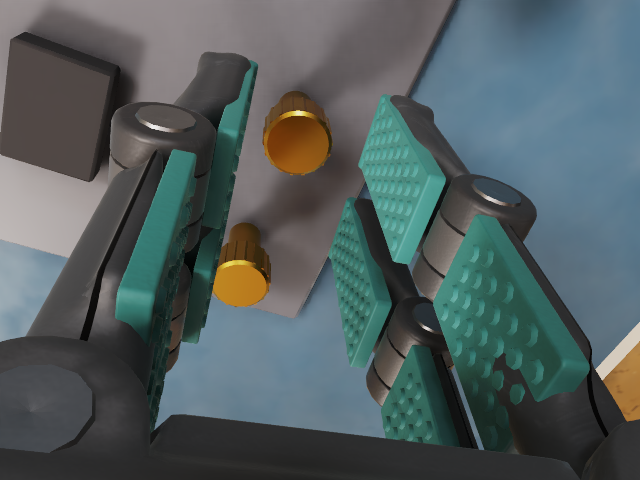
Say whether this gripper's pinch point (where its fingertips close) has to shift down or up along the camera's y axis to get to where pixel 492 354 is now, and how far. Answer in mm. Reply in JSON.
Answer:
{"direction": "down", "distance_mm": 25}

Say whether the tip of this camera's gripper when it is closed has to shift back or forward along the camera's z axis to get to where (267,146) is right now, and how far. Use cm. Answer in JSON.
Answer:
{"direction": "forward", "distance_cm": 2.7}

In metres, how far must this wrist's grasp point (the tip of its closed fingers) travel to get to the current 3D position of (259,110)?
0.07

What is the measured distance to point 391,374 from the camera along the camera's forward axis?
0.363 feet

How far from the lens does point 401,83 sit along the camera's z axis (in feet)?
0.59

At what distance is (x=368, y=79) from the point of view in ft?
0.59

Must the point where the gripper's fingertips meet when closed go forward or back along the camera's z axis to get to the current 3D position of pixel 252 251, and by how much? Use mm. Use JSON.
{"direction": "forward", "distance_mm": 56}

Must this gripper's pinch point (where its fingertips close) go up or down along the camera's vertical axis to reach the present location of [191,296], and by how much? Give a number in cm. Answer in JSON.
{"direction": "down", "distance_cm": 2.1}

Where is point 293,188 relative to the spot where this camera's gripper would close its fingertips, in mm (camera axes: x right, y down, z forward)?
(-5, -10, 71)

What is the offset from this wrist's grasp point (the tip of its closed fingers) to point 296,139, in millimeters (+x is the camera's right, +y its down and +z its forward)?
(-2, -20, 27)

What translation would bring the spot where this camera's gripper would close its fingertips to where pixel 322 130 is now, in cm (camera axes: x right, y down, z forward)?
(0.6, -2.2, 2.6)

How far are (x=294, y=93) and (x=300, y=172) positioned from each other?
0.03 meters

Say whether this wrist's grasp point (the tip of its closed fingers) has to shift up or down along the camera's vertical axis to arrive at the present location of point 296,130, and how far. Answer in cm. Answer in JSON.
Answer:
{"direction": "up", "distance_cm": 2.2}

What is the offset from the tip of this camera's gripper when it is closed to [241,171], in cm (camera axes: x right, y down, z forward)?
(-2.4, -1.5, 6.6)

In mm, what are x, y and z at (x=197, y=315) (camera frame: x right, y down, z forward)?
(-25, 16, 110)

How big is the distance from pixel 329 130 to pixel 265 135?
0.061 ft

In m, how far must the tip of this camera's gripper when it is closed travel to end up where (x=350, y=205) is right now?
0.02

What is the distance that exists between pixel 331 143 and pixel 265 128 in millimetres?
20

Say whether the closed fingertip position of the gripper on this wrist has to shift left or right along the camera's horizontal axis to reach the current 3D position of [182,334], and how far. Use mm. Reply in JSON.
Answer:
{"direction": "left", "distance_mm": 23}

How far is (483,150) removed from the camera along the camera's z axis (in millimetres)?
203
